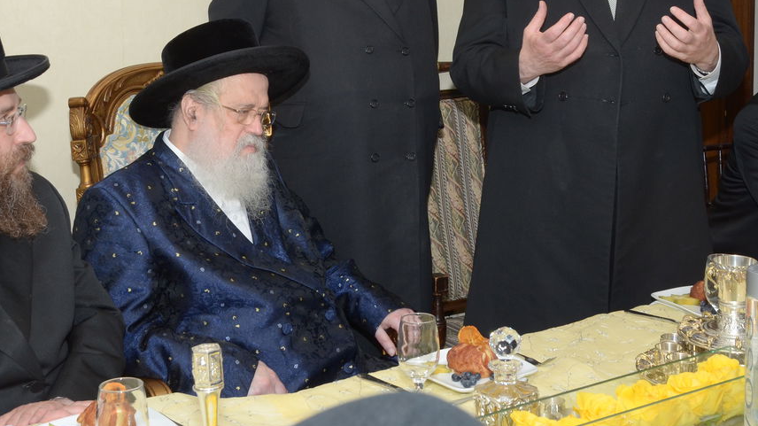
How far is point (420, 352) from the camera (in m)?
2.109
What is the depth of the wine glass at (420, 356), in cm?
214.4
